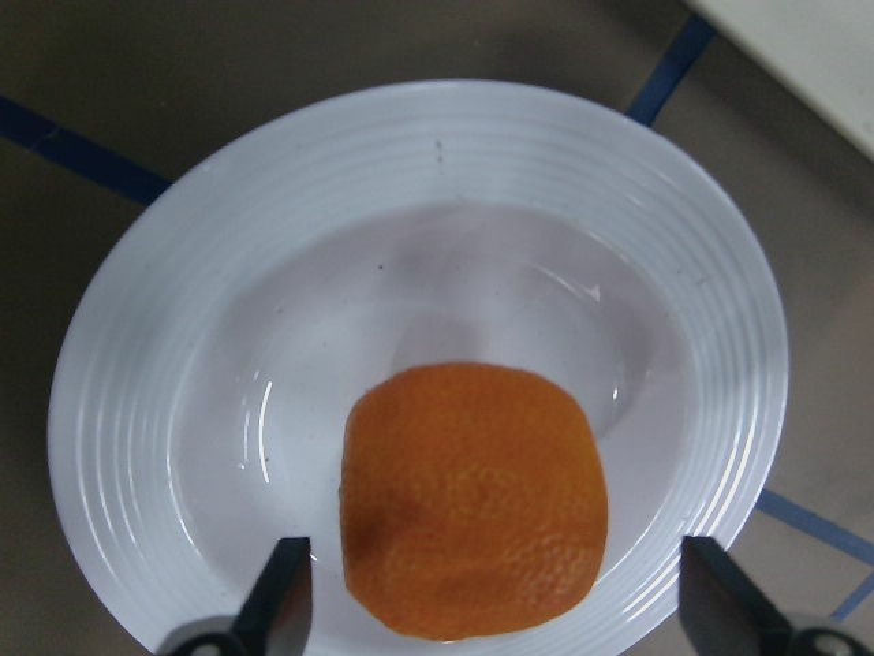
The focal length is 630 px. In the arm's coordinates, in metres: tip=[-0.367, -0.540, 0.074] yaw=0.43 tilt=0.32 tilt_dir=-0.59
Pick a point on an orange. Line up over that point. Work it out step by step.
Orange: pixel (471, 500)
Spot straight below the gripper: (488, 553)
Gap right in the picture ≈ -0.003 m
Gap up in the picture ≈ 0.011 m
Picture right, in the arm's axes = (cos(yaw), sin(yaw)) = (cos(0.43), sin(0.43)) = (0.909, 0.417)
Picture up, in the arm's axes = (-sin(yaw), cos(yaw)) = (-0.417, 0.909)
Move = gap right * picture right + gap up * picture up = -0.003 * (0.909, 0.417) + 0.011 * (-0.417, 0.909) = (-0.007, 0.009) m
New position = tip + move = (-0.367, -0.540) + (-0.007, 0.009) = (-0.374, -0.531) m
Length of the move = sqrt((-0.007)^2 + 0.009^2) = 0.011 m
Lined up already (within 0.02 m)? 0.011 < 0.02, so yes
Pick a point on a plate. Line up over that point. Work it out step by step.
Plate: pixel (152, 315)
Spot straight below the gripper: (488, 553)
Gap right in the picture ≈ -0.082 m
Gap up in the picture ≈ 0.055 m
Picture right, in the arm's axes = (cos(yaw), sin(yaw)) = (cos(0.43), sin(0.43)) = (0.909, 0.417)
Picture up, in the arm's axes = (-sin(yaw), cos(yaw)) = (-0.417, 0.909)
Move = gap right * picture right + gap up * picture up = -0.082 * (0.909, 0.417) + 0.055 * (-0.417, 0.909) = (-0.097, 0.016) m
New position = tip + move = (-0.367, -0.540) + (-0.097, 0.016) = (-0.464, -0.524) m
Length of the move = sqrt((-0.097)^2 + 0.016^2) = 0.098 m
Lined up already (within 0.02 m)? 0.098 >= 0.02, so no
